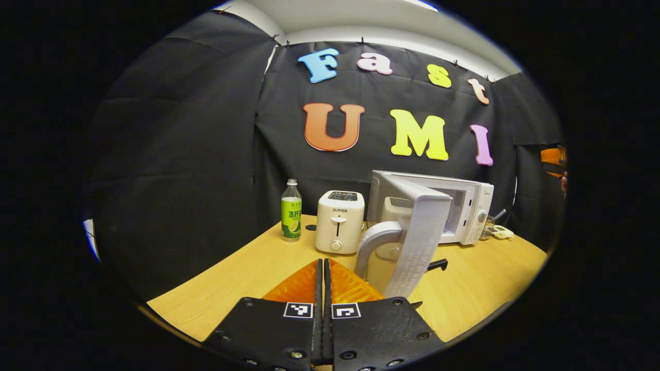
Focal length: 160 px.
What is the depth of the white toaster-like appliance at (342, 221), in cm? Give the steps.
Real size ~ 11.4 cm
Opposite edges: (317, 219), (362, 224)
Size in the image = sqrt((362 - 317)**2 + (224 - 219)**2) = 45 px
Depth = focal length * real size / size in the image = 160 * 11.4 / 45 = 40.5 cm
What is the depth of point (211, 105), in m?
0.514
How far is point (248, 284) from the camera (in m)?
0.242
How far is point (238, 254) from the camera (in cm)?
34.5
